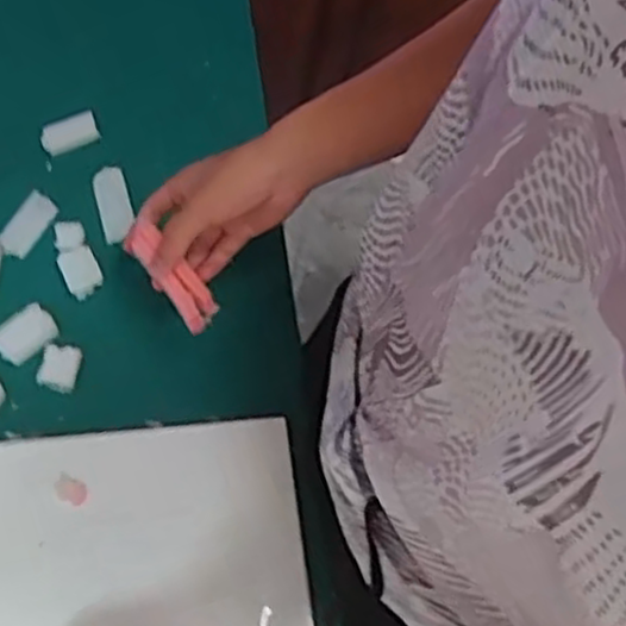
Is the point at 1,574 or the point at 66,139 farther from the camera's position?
the point at 66,139

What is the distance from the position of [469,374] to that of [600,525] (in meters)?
0.099

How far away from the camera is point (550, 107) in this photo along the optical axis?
320 mm

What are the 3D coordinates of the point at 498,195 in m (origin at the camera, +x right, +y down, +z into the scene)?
(0.070, -0.046, 0.356)

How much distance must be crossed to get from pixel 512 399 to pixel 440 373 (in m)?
0.052

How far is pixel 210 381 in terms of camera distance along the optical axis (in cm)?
73.3

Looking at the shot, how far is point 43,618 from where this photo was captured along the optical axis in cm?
66.2

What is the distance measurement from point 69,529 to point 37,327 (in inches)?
6.46

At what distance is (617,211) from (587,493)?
8.9cm

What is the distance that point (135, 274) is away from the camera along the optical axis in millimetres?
751

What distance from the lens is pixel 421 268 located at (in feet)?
1.377

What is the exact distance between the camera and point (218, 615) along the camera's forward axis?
0.660 metres

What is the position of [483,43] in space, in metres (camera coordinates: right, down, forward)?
(0.071, -0.115, 0.388)

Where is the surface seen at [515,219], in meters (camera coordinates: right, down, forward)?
(0.074, -0.035, 0.344)

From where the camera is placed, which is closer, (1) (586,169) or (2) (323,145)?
(1) (586,169)

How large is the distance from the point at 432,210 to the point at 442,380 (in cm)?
7.6

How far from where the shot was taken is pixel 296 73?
123.4 cm

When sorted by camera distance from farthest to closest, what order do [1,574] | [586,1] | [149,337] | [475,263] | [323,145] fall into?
[149,337]
[1,574]
[323,145]
[475,263]
[586,1]

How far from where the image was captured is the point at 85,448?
699 millimetres

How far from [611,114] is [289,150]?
0.314 meters

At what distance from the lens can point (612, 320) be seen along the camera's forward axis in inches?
11.58

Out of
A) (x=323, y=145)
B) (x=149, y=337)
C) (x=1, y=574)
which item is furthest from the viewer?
(x=149, y=337)

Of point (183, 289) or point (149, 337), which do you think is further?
point (149, 337)
